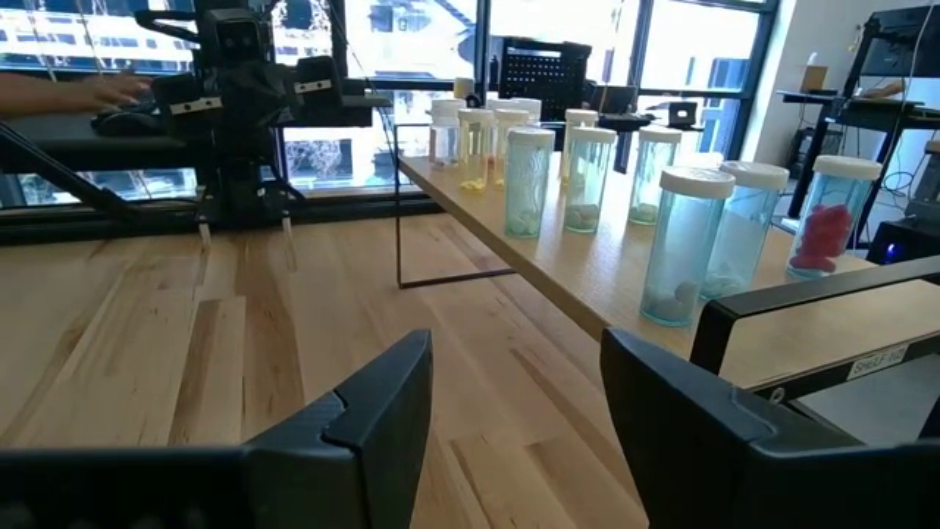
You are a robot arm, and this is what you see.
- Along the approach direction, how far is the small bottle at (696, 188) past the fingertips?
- Roughly 95 millimetres ahead of the tips.
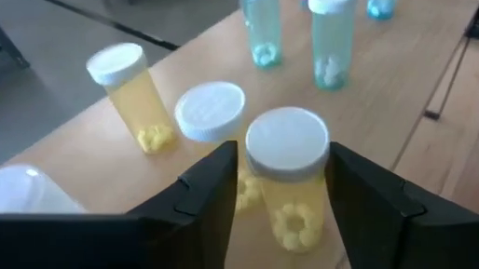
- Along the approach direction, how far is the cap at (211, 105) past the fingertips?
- Roughly 8 millimetres ahead of the tips.
